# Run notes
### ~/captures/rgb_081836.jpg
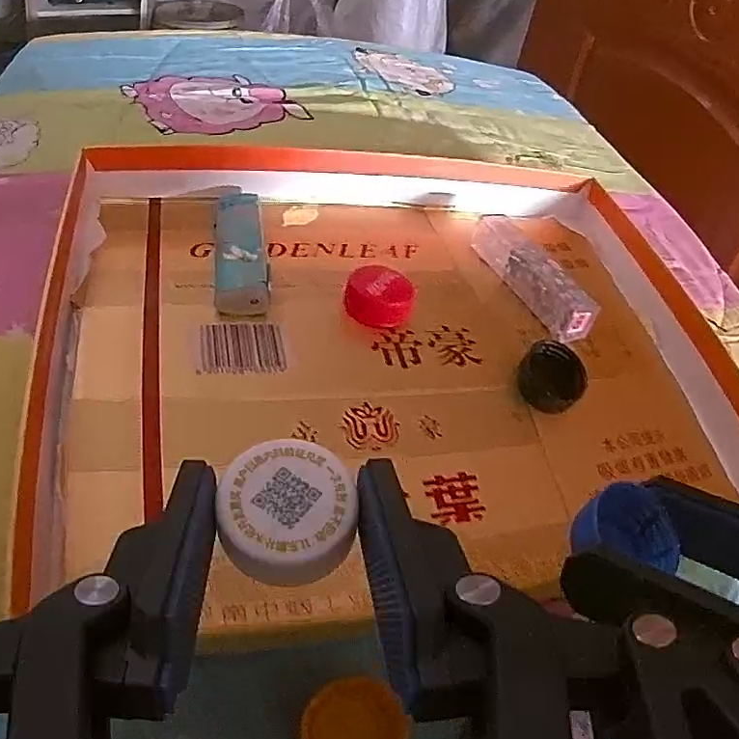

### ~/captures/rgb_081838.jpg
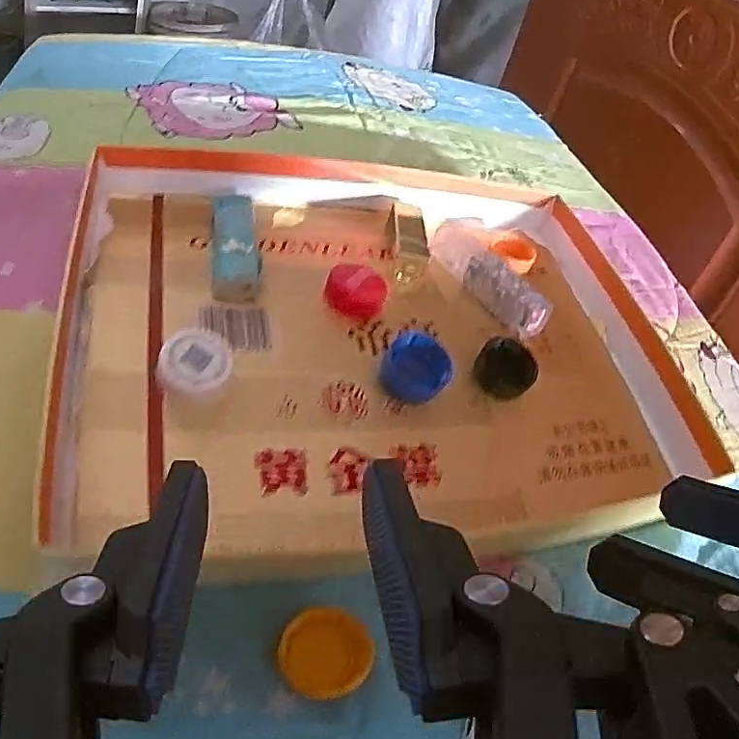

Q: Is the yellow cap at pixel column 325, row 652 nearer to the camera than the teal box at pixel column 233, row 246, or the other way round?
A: The yellow cap
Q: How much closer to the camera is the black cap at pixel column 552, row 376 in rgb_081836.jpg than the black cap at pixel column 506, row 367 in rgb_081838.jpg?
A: 3.7 cm
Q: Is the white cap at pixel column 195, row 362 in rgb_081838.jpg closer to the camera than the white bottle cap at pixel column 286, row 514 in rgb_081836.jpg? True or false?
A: False
